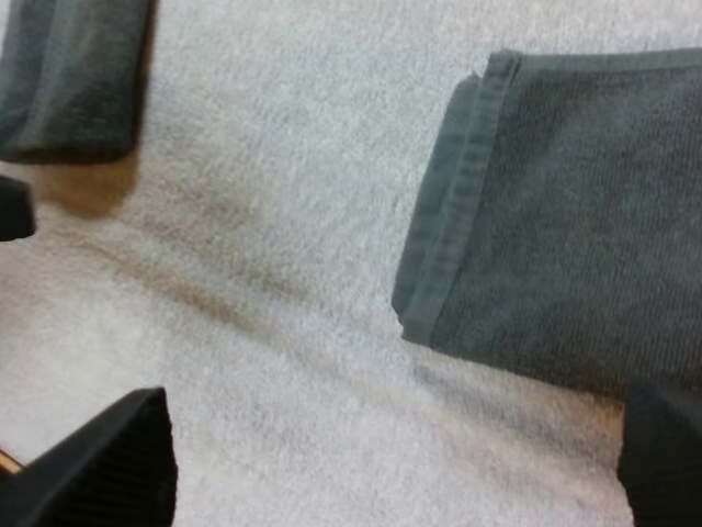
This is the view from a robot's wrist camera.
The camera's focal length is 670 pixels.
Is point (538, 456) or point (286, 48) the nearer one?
Point (538, 456)
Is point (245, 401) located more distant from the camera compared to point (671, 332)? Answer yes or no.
Yes
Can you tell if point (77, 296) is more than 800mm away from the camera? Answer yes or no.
No
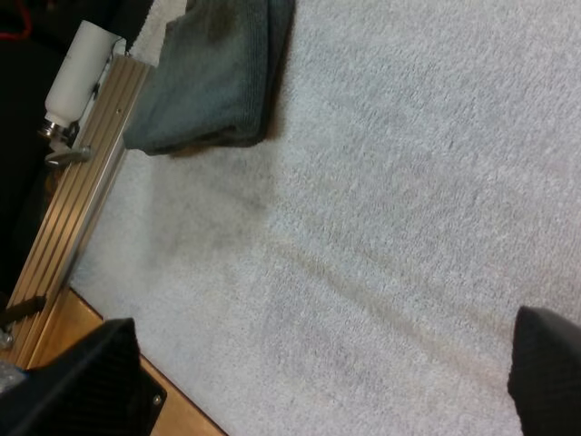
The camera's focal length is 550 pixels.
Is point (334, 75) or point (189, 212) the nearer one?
Point (334, 75)
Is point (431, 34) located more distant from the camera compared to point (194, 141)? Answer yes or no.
No
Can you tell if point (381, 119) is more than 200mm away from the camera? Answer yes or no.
Yes
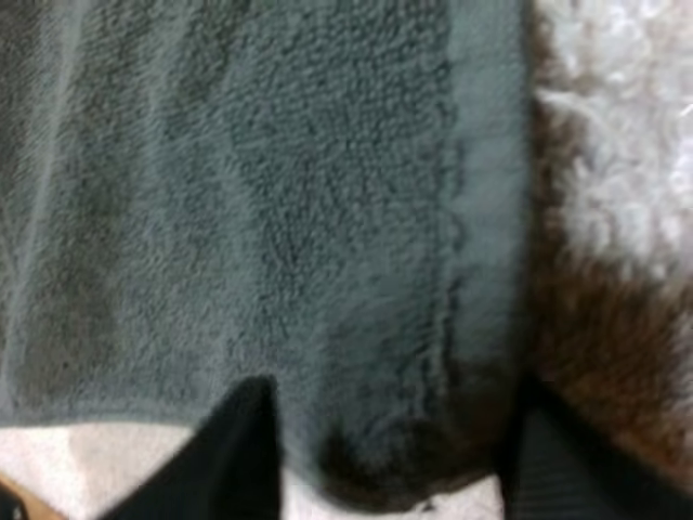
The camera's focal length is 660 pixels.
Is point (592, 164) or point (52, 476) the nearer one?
Point (592, 164)
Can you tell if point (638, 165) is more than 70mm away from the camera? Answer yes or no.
Yes
